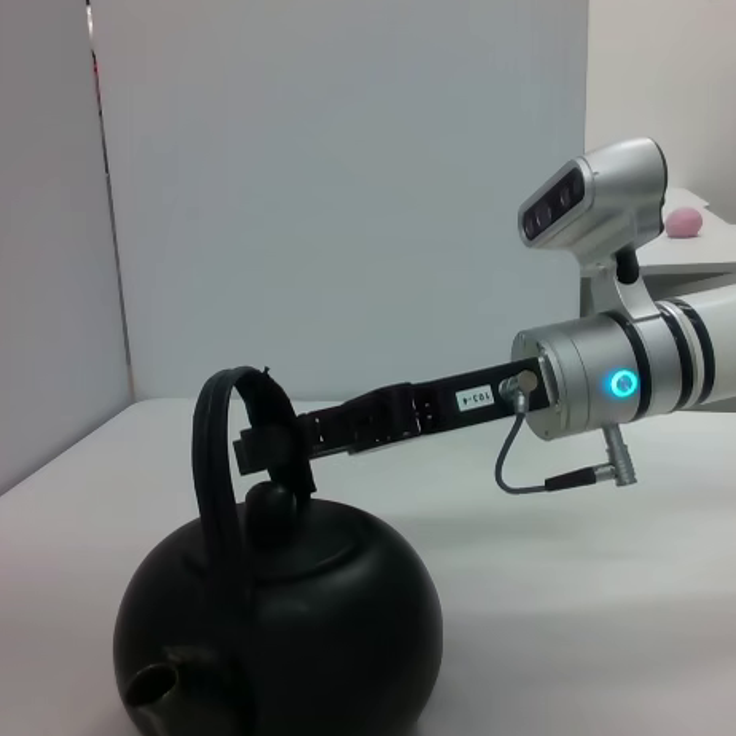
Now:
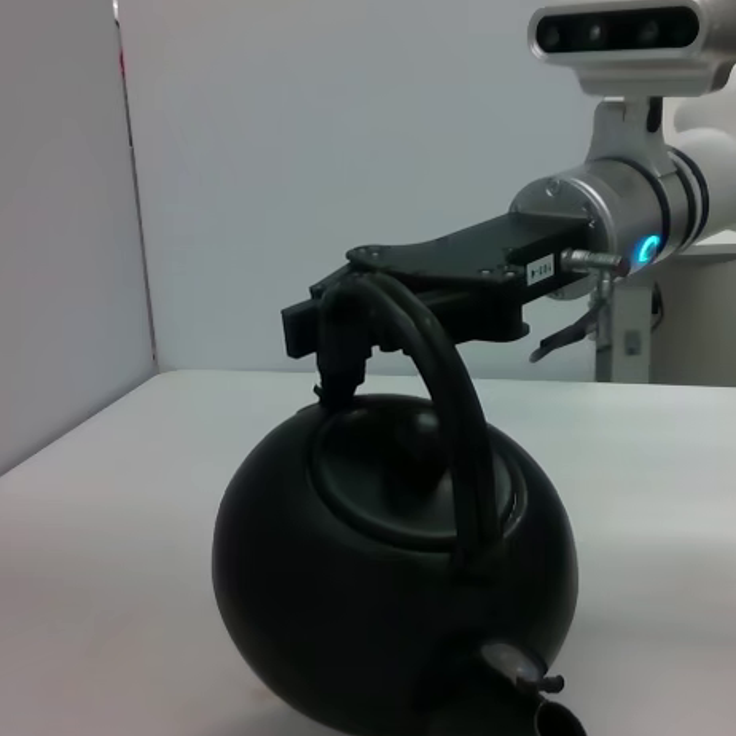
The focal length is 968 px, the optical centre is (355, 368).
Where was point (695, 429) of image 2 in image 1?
[678, 457]
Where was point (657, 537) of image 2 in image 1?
[645, 572]
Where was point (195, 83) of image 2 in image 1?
[171, 111]
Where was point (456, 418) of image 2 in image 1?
moved
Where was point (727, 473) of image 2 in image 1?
[711, 504]
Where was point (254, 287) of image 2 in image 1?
[231, 315]
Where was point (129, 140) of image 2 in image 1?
[104, 168]
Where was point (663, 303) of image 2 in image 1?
hidden
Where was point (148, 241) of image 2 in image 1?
[124, 269]
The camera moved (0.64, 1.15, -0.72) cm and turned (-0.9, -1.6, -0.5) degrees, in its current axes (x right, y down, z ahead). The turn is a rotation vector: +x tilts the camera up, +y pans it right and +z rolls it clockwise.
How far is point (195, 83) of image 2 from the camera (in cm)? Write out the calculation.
In image 1: (171, 111)
Lens distortion: small
With the camera's turn undone = (171, 111) rotated by (0.9, 1.6, 0.5) degrees = (200, 94)
Parallax in y = 94 - 83 = 11 px
Pixels from centre = 94 - 368 = -274 px
Depth = (focal length × move down - pixels from centre × move ahead) / parallax = (968 × 1.15 - (-274) × (-0.72)) / 11 = (1113.2 - 197.28) / 11 = 915.92 / 11 = 83.3 cm
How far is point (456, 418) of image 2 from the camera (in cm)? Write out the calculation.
In image 1: it moved, so can't triangulate
Estimated depth ≈ 27.9 cm
